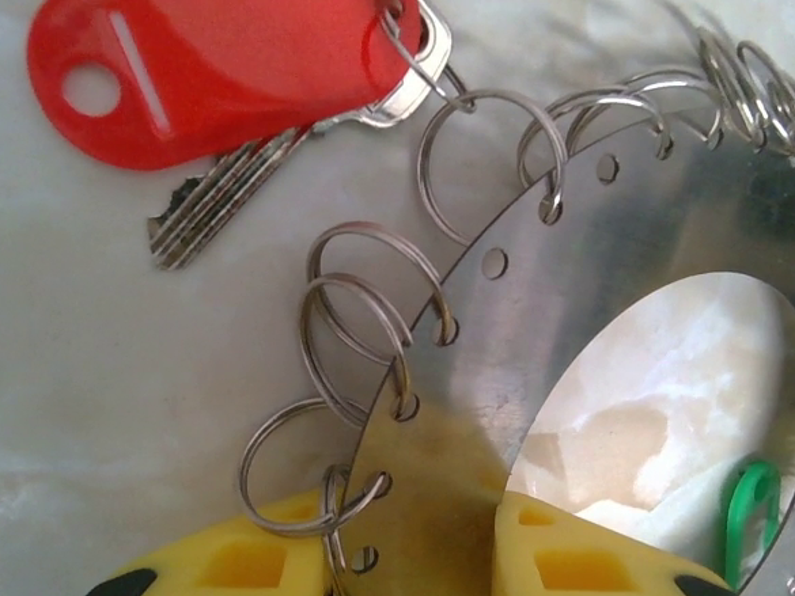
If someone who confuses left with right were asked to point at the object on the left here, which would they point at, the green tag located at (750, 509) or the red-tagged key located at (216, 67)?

The green tag.

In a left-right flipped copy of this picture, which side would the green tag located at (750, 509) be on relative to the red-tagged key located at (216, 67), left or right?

Left.

